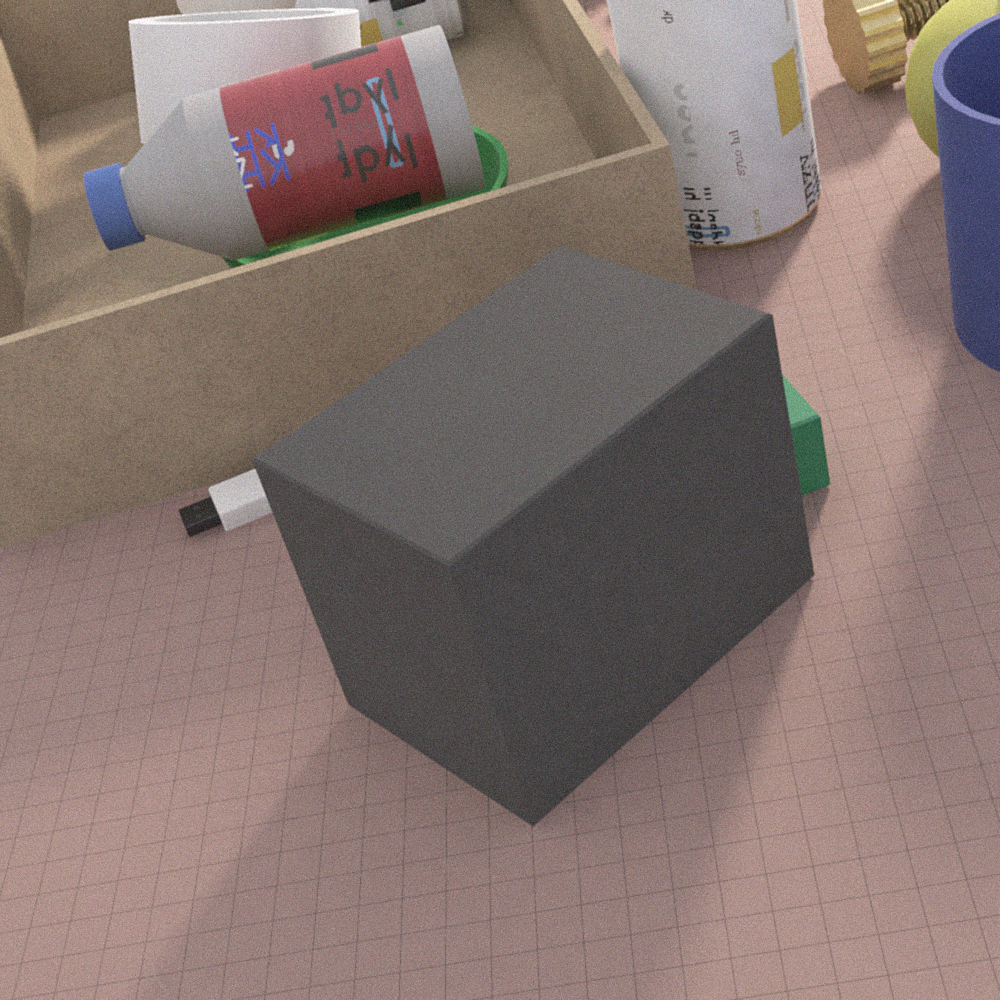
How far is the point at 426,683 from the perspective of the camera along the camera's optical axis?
45.0 centimetres

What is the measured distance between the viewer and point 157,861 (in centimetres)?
47.4

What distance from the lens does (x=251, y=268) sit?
0.569 meters

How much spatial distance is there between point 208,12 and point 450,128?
214mm

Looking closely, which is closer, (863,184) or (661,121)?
(661,121)

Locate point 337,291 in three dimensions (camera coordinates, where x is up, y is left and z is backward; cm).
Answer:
(6.9, 5.4, -57.8)

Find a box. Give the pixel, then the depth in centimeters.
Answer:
(547, 521), 41.6 centimeters

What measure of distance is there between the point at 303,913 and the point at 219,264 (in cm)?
36.0

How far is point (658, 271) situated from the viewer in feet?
1.955

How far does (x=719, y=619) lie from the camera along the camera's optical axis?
1.567 ft

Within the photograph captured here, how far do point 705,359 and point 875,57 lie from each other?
316 millimetres

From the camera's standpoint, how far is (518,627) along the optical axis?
1.384 ft

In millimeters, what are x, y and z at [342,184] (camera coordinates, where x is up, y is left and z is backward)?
(113, 57, -629)

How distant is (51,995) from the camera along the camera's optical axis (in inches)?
17.53

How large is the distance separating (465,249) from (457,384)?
0.133 m

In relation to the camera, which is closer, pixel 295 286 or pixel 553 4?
pixel 295 286

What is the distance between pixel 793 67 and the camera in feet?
2.044
